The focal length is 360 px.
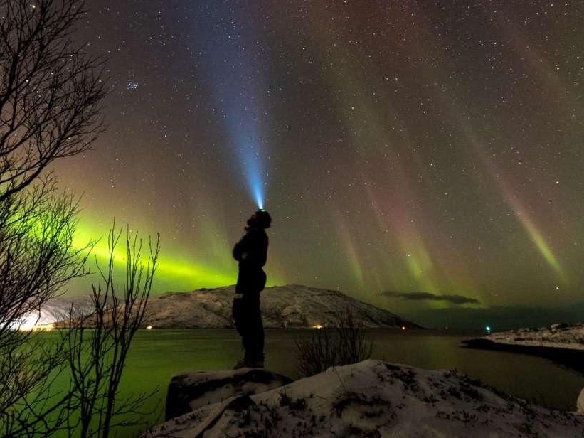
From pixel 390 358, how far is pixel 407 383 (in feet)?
102

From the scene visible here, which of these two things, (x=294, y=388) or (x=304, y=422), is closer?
(x=304, y=422)

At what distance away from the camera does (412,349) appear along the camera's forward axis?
49.5m

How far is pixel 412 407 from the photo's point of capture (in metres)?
5.06

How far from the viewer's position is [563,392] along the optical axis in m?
17.8

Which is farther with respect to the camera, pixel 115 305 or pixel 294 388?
pixel 294 388

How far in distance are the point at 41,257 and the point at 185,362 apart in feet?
99.3

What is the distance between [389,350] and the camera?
1840 inches

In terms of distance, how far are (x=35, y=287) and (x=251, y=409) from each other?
3.55m

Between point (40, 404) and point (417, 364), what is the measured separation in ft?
86.2

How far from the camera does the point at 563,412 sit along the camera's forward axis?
606 centimetres

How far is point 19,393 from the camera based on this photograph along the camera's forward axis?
16.2ft

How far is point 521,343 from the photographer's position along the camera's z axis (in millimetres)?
51228

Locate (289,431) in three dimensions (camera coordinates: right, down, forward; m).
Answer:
(-0.06, 2.67, 4.59)

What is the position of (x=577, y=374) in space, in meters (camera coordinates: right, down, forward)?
(17.16, 9.50, 24.41)

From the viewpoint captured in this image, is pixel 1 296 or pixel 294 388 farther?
pixel 294 388

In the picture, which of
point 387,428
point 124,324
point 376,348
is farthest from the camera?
point 376,348

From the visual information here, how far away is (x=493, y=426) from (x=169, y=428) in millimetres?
4294

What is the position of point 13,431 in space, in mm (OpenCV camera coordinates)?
(-3560, 2724, 4283)

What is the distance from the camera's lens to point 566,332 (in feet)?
173

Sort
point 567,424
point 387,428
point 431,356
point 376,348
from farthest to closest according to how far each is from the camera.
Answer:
1. point 376,348
2. point 431,356
3. point 567,424
4. point 387,428

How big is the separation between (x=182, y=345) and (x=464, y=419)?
58411 millimetres

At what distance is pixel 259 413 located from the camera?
193 inches
